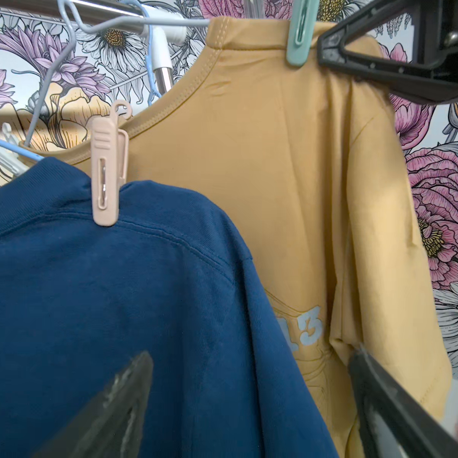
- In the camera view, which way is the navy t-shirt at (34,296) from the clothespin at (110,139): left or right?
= left
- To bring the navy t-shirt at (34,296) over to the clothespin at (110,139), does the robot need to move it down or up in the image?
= up
